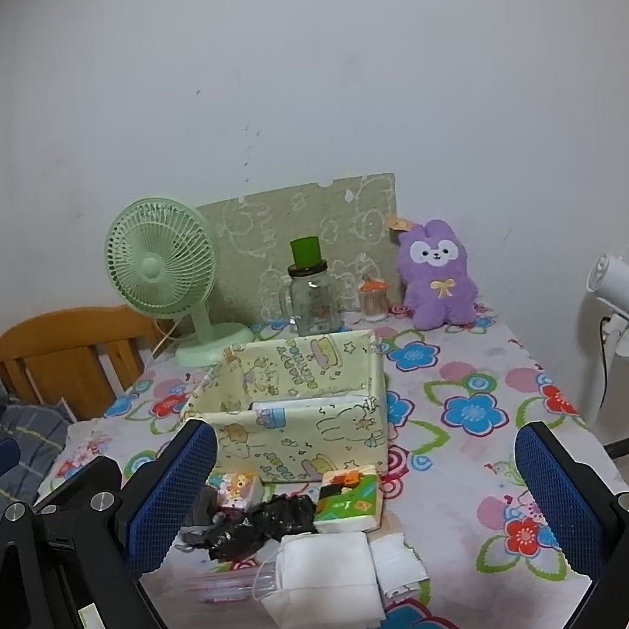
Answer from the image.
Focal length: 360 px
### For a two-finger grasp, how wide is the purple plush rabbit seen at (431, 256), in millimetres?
117 mm.

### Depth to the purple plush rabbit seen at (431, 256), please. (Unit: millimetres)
645 mm.

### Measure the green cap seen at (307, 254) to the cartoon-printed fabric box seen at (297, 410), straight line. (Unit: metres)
0.365 m.

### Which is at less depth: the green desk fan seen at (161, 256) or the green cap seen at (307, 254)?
The green desk fan.

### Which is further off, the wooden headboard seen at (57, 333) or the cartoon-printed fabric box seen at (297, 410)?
The wooden headboard.

